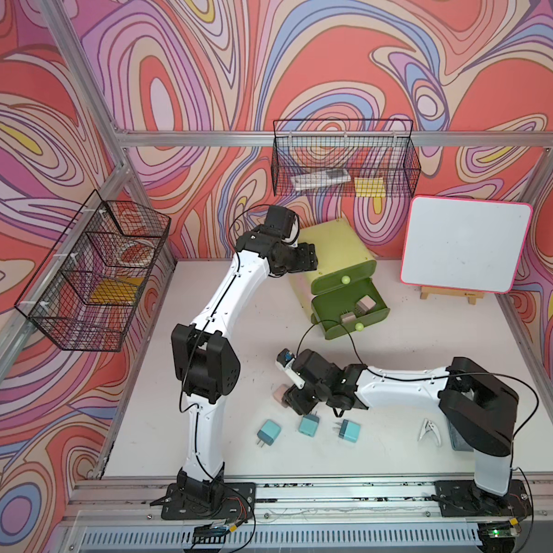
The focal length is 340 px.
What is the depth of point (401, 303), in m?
1.104
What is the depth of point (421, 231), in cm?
102.6
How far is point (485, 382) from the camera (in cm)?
50.4
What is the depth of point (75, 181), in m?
0.779
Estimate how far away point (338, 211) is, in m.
1.121
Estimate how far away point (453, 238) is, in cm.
102.1
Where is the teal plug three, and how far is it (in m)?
(350, 430), 0.841 m
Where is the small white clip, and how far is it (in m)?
(428, 425), 0.839 m
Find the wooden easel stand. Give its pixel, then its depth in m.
(426, 291), 1.085 m
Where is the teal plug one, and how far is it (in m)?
(269, 431), 0.831 m
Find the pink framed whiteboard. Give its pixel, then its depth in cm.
(450, 242), 102.7 cm
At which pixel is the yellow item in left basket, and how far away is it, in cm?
(109, 290), 72.8 cm
